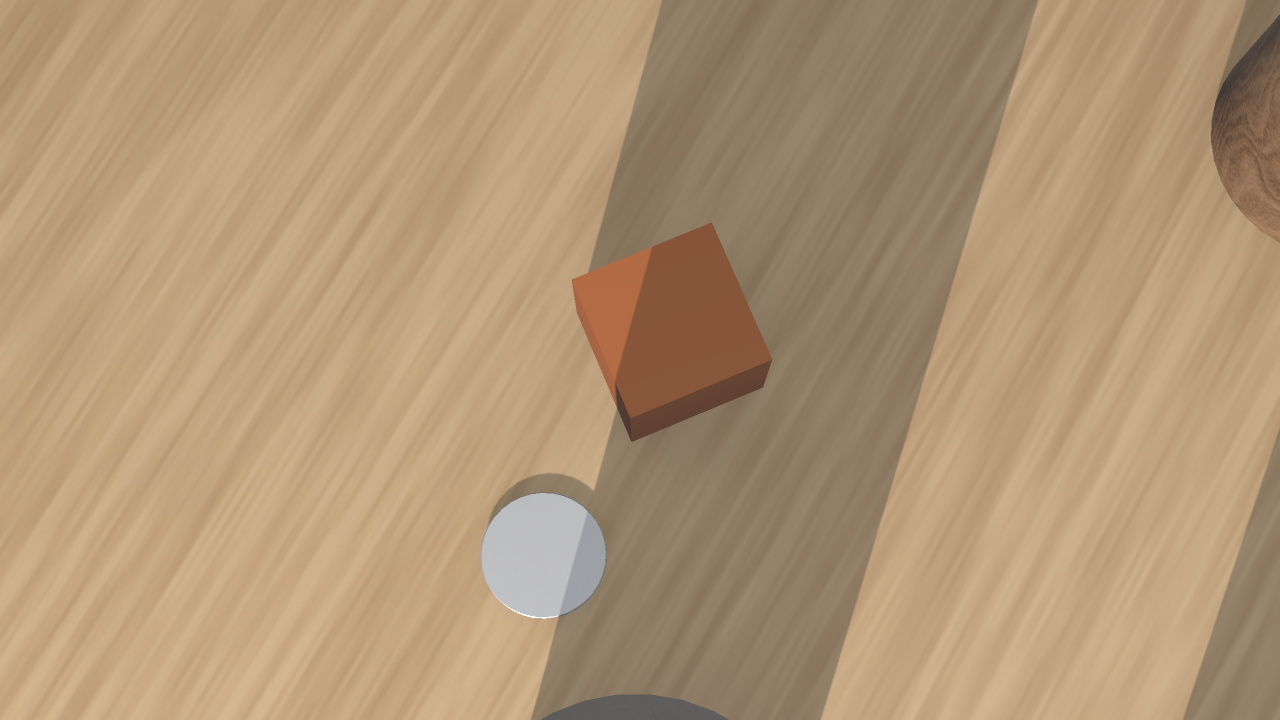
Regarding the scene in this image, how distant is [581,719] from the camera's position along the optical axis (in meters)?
0.266

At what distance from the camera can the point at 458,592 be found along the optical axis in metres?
0.386

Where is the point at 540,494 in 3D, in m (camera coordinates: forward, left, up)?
(0.388, 0.020, -0.027)

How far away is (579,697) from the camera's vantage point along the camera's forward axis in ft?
1.254

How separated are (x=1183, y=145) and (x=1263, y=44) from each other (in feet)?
0.113

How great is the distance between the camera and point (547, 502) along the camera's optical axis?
388 mm

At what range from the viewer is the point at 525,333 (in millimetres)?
397

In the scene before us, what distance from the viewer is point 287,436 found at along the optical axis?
0.393m

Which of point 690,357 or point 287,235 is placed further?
point 287,235

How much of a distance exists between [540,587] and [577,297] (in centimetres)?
6.0

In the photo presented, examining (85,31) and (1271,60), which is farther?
(85,31)

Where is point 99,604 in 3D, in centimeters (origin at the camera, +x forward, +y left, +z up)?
(38.6, 11.0, -5.0)

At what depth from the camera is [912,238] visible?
1.315 feet

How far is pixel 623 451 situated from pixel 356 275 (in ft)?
0.221

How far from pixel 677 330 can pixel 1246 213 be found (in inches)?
4.97

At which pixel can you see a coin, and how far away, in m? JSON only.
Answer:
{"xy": [543, 555], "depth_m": 0.386}

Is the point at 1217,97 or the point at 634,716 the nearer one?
the point at 634,716

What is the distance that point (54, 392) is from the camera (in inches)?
15.54
